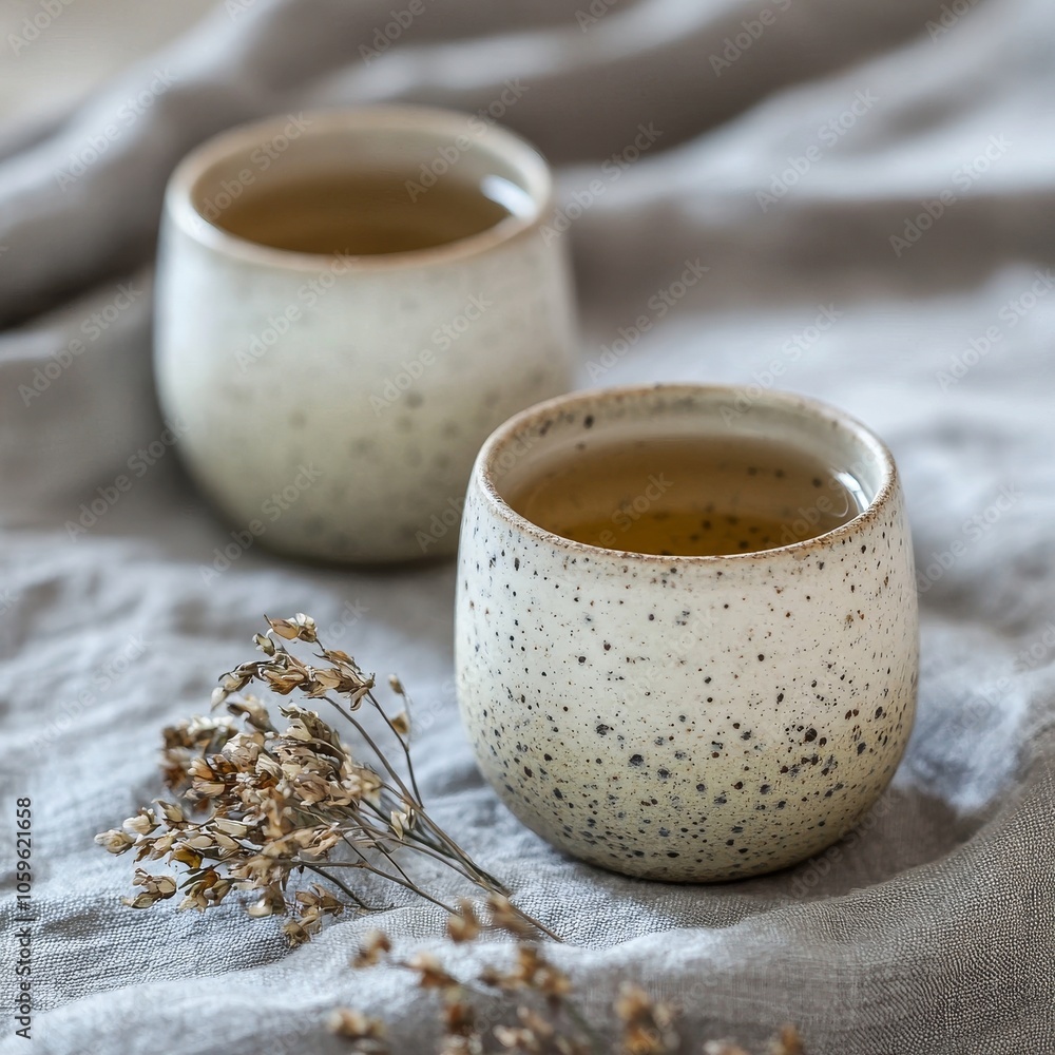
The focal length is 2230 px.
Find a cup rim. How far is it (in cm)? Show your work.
Position in the image: (682, 388)
Endpoints: (476, 464), (897, 471)
Apparent span = sqrt((897 - 476)^2 + (471 - 464)^2) = 421 px
Real span: about 7.6 cm
Distance from the camera = focal length * real span / apparent span = 2230 * 7.6 / 421 = 40.3 cm
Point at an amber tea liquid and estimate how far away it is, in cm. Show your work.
Position in the image: (690, 496)
Endpoints: (506, 496), (861, 496)
Apparent span = 861 - 506 = 355 px
Real span: about 6.8 cm
Distance from the camera = focal length * real span / apparent span = 2230 * 6.8 / 355 = 42.7 cm
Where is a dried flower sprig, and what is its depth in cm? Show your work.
Position in the image: (294, 801)
Endpoints: (165, 760), (554, 937)
Apparent span = sqrt((554 - 165)^2 + (937 - 760)^2) = 427 px
Real span: about 7.5 cm
Distance from the camera = focal length * real span / apparent span = 2230 * 7.5 / 427 = 39.2 cm
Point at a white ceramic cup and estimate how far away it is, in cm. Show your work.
Position in the image: (688, 651)
Endpoints: (468, 507), (886, 782)
Apparent span = sqrt((886 - 468)^2 + (782 - 507)^2) = 500 px
Real span: about 8.6 cm
Distance from the camera = focal length * real span / apparent span = 2230 * 8.6 / 500 = 38.4 cm
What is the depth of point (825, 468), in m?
0.416
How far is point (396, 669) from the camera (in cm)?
48.3
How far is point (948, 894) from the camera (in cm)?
38.8
